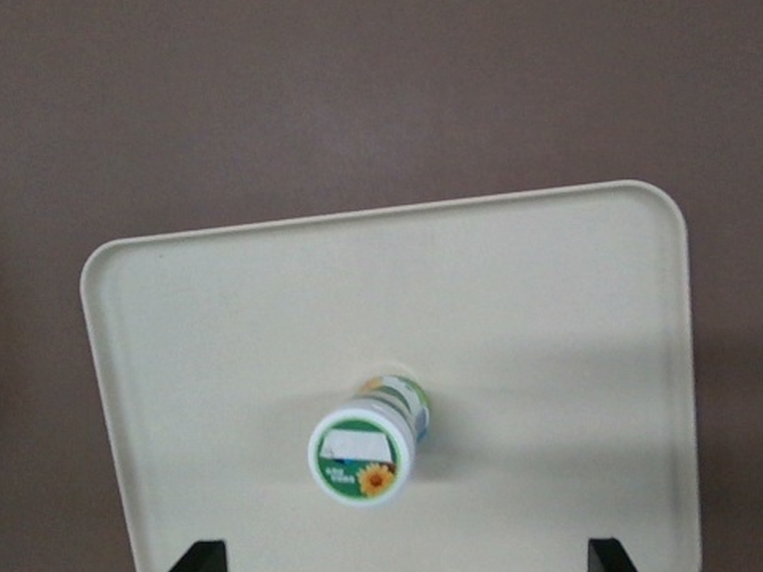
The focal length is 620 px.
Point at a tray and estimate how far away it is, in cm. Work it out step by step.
Pixel: (569, 348)
Endpoints: (108, 435), (693, 389)
Size in the image = sqrt((693 - 108)^2 + (435 - 389)^2) = 587 px
True size ≈ 38.7 cm
Distance = focal length * true size / size in the image = 620 * 38.7 / 587 = 40.9 cm
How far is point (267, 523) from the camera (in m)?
0.42
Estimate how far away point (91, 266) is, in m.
0.40
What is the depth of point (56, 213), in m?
0.41
